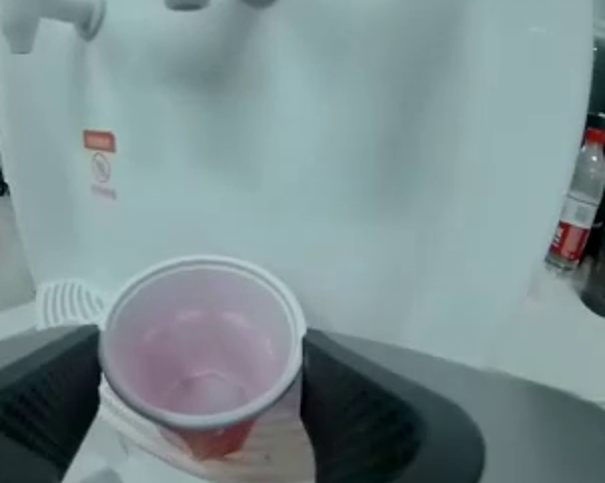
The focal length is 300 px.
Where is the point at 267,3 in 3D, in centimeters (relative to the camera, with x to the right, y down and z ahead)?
(-0.7, -8.1, 8.5)

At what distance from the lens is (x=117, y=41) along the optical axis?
0.11 meters

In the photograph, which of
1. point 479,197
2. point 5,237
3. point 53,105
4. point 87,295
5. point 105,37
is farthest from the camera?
point 5,237

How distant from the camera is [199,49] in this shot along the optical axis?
0.10m

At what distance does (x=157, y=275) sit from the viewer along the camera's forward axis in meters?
0.09

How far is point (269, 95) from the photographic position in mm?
99

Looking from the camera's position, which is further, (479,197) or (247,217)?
(247,217)

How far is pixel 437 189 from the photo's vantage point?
90 mm

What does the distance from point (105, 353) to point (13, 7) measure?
0.15 metres

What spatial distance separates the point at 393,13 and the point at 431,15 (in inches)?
0.43

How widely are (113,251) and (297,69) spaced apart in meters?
0.16

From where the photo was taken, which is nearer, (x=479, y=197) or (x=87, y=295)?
(x=479, y=197)

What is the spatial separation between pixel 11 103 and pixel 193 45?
0.15 meters

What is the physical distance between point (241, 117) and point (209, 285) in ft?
0.21

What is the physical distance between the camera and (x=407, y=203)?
96mm

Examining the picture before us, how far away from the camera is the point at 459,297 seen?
0.10m

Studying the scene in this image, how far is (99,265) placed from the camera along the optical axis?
187 millimetres

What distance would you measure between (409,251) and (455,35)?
65mm

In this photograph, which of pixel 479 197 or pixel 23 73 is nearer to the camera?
pixel 479 197

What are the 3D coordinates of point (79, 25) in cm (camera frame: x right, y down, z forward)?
(-11.4, -11.6, 10.5)

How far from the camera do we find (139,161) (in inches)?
5.27

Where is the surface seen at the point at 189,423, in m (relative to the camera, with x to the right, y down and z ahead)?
(-0.026, 0.048, 0.070)

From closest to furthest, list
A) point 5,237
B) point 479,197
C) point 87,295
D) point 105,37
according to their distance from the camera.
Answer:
point 479,197 < point 105,37 < point 87,295 < point 5,237
